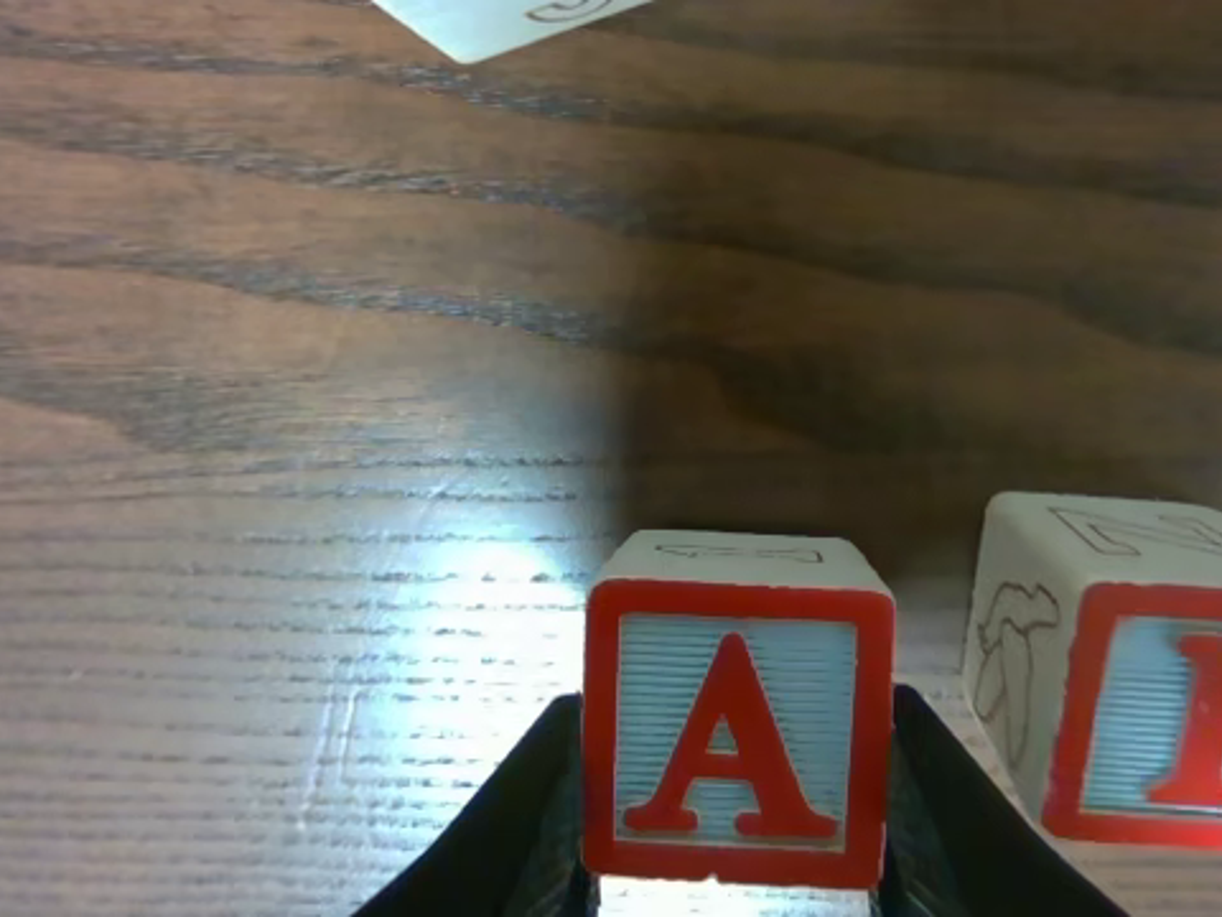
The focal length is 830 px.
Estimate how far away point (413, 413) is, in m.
0.108
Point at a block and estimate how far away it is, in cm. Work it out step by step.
Pixel: (737, 729)
Edge pixels: (588, 701), (890, 716)
Span in the image = sqrt((890 - 588)**2 + (716 - 701)**2) = 302 px
True span ~ 3.0 cm
Depth = focal length * true span / span in the image = 830 * 3.0 / 302 = 8.2 cm
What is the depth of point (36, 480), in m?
0.111
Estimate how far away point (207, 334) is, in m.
0.106
